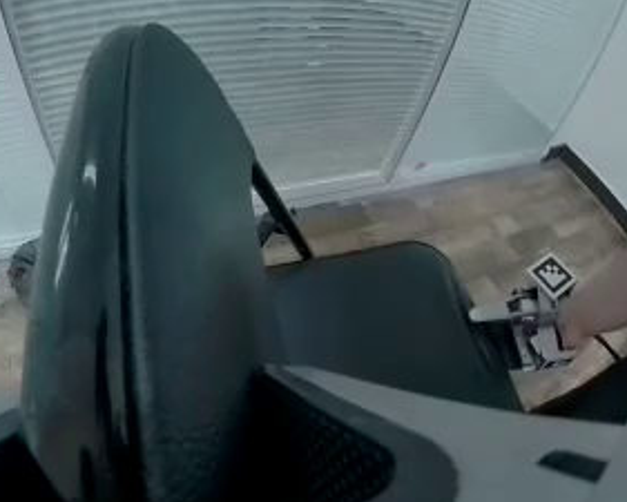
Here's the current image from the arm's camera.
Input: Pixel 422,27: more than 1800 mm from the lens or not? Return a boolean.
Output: false
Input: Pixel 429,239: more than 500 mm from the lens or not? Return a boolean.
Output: true
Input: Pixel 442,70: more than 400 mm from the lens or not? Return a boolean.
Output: true
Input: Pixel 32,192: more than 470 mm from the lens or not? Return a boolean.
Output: true
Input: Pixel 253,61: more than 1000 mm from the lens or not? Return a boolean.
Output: false
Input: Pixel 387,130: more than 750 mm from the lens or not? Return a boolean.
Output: true
